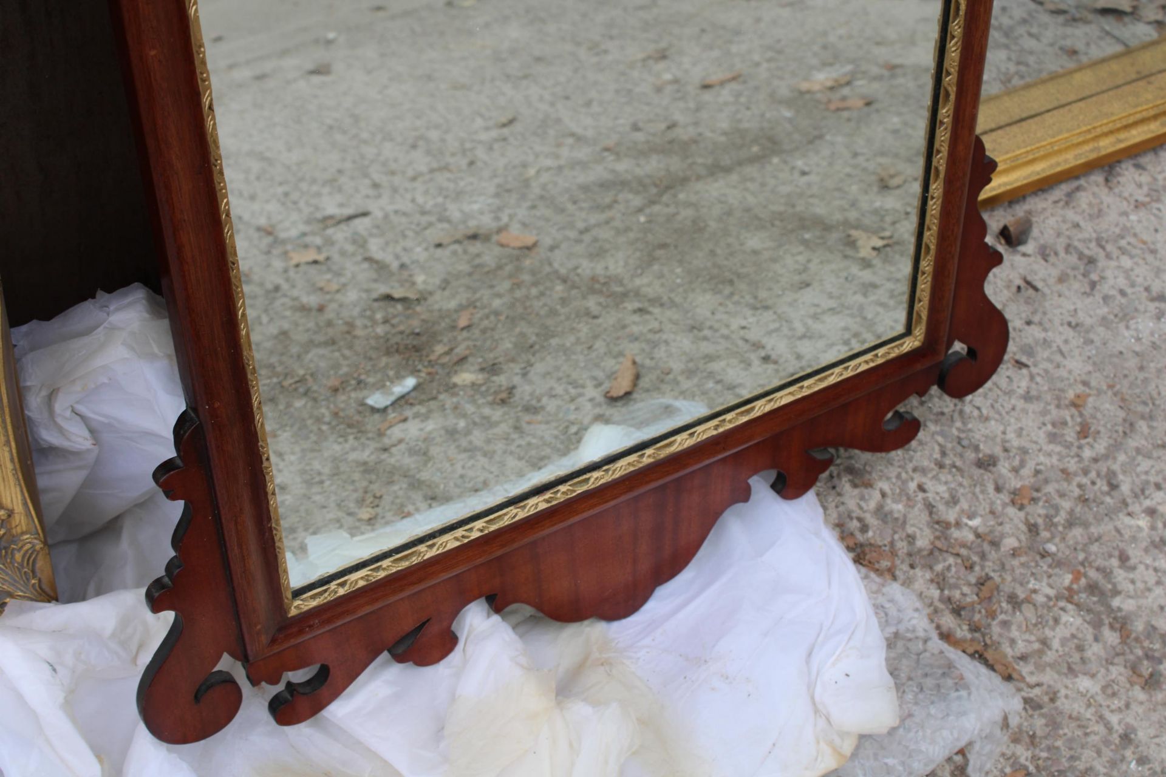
Along its longest axis, the carved scroll detail at 194,606 measures 7.1 inches.
The distance from the camera to the carved scroll detail at 194,606 comes out to 39.3 inches.
